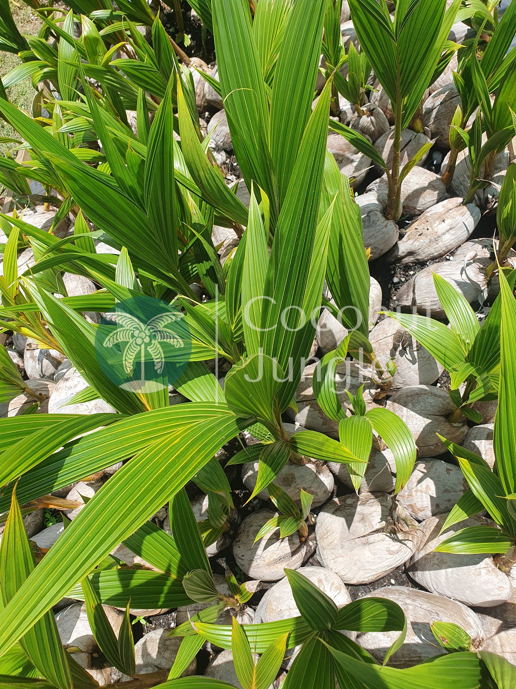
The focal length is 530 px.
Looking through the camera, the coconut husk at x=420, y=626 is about 94 centimetres away.
